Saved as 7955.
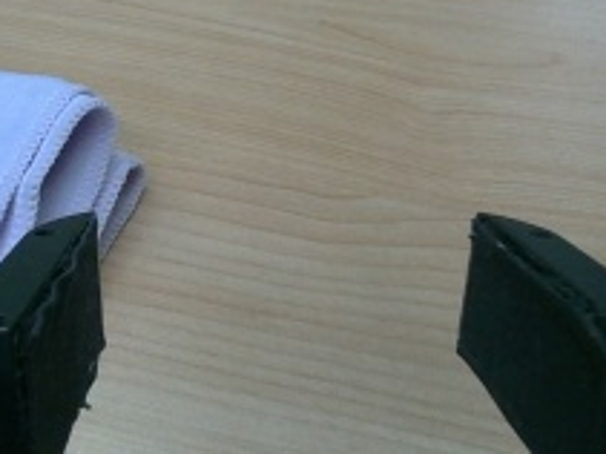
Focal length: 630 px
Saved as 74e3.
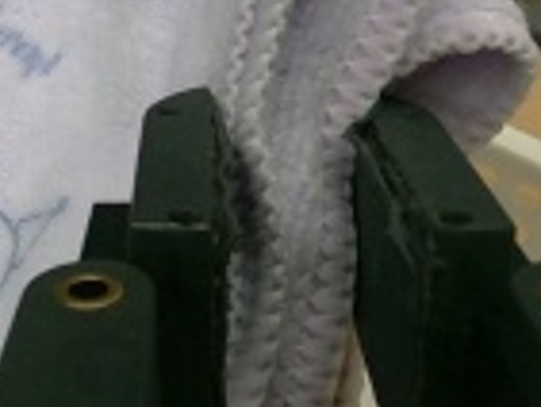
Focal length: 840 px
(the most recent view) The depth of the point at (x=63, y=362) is 6.2 cm.
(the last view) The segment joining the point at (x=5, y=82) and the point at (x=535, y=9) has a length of 141.0 cm.
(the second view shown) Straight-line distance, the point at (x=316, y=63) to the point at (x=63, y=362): 4.9 cm.
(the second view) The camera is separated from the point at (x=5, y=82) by 14.1 cm.
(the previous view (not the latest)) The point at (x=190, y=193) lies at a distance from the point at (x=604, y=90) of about 16.1 cm.
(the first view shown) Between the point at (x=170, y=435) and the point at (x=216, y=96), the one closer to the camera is the point at (x=170, y=435).
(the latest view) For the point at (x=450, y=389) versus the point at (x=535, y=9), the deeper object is the point at (x=535, y=9).
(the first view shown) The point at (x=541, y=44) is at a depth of 26.5 cm.
